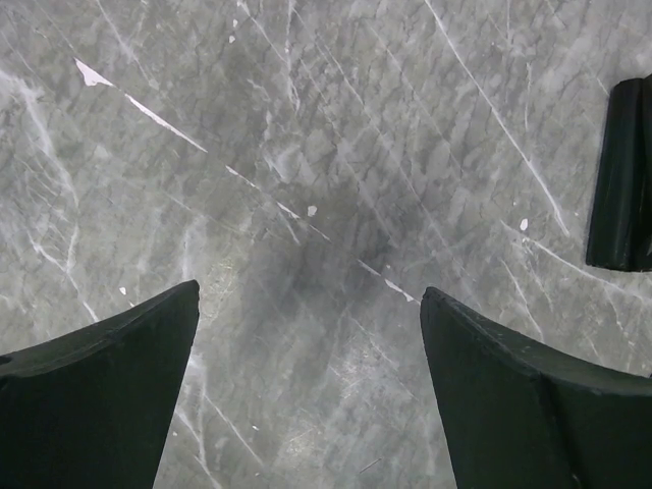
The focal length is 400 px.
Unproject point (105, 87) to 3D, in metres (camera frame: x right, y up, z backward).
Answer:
(-0.138, 0.101, -0.249)

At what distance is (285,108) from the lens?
0.842 feet

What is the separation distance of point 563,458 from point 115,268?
0.824 ft

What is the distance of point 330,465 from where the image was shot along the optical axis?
256 millimetres

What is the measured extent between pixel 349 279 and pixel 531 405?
0.190 metres

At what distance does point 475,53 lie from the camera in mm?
266

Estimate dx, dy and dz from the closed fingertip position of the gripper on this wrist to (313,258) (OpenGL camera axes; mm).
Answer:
(-1, 11, -107)

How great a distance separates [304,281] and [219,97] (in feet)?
0.425

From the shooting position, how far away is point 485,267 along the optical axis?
0.265 m

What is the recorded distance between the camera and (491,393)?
0.086 meters

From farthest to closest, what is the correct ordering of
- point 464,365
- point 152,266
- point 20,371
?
point 152,266
point 464,365
point 20,371

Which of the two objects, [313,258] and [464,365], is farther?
[313,258]

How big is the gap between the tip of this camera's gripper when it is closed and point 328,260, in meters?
0.109

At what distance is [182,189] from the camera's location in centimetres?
25.1

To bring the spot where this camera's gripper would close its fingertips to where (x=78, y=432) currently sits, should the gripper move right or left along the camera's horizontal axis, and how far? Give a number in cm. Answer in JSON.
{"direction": "left", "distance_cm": 4.3}

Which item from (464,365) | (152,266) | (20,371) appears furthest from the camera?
(152,266)

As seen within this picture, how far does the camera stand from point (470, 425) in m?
0.099

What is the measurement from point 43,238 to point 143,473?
0.199 meters

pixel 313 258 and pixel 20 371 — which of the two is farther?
pixel 313 258

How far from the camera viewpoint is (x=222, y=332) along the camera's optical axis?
252 millimetres

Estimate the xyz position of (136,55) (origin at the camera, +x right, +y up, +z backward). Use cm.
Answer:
(-12.0, 12.1, -25.0)

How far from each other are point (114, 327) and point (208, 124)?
7.24 inches

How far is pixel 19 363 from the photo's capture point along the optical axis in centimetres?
7.5

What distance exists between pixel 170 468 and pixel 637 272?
32.5cm

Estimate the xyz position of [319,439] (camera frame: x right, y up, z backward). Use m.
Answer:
(-0.003, -0.124, -0.255)

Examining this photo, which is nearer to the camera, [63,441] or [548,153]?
[63,441]

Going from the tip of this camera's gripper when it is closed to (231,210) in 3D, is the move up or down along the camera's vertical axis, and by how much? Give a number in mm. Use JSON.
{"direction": "up", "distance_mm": 41}
